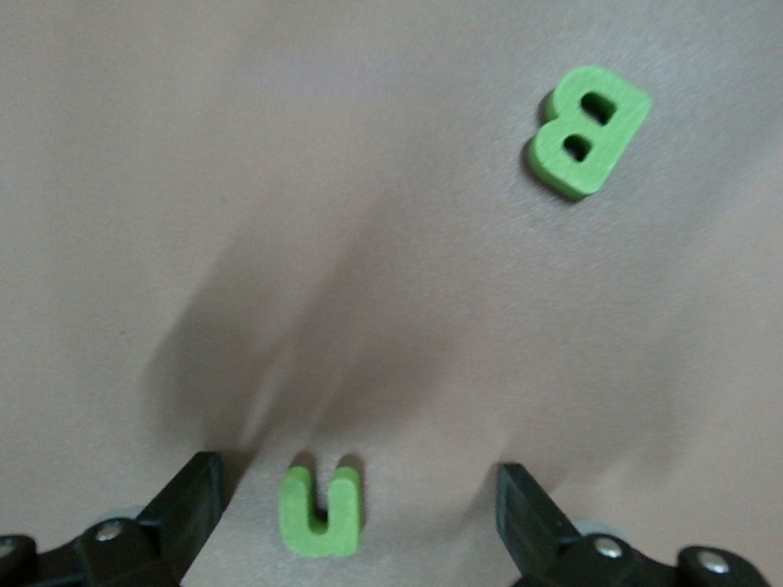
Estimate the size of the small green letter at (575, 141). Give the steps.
Real size ~ 3.2 cm
Edge pixels: (549, 183), (617, 76)
Apparent size = sqrt((617 - 549)**2 + (183 - 76)**2) = 127 px
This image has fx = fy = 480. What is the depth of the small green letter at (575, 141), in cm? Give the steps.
Distance = focal length * real size / apparent size = 480 * 3.2 / 127 = 12.1 cm
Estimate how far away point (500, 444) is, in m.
0.140
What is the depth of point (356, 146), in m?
0.136
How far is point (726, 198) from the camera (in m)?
0.133
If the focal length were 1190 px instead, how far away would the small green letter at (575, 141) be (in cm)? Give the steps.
Distance = focal length * real size / apparent size = 1190 * 3.2 / 127 = 30.0 cm
